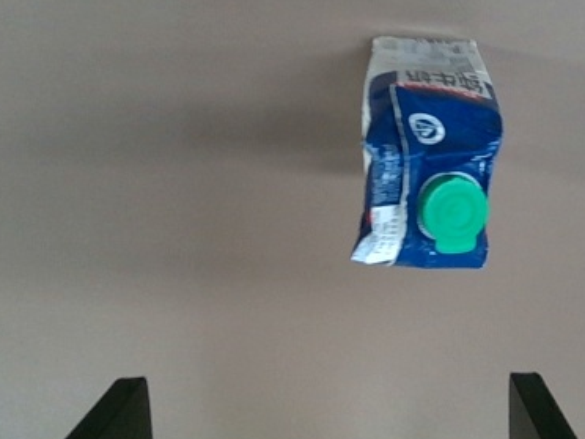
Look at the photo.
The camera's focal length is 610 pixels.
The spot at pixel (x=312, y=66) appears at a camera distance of 45.3 centimeters.
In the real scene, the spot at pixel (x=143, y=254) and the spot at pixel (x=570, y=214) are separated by 36.3 centimeters, point to point.
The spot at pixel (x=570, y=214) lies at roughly 47.2 centimeters from the camera.
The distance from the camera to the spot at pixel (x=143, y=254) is 55.5 centimeters.
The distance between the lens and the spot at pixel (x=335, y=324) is 55.6 centimeters.
